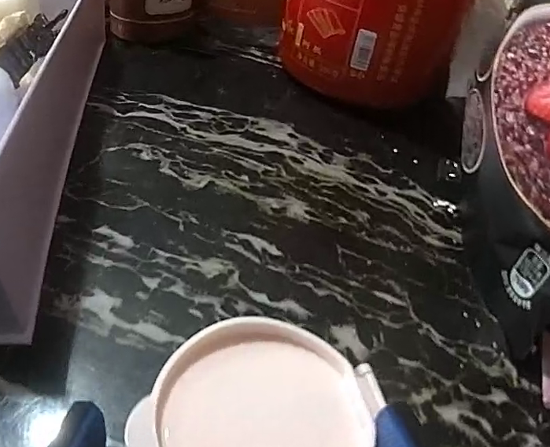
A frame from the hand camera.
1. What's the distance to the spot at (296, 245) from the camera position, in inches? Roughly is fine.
7 in
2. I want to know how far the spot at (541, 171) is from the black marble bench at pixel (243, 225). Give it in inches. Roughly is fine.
4 in
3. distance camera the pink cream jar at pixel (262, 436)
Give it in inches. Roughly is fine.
4 in
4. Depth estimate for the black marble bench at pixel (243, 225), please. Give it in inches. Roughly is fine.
7 in
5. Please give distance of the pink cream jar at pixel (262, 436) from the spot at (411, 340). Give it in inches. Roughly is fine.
3 in
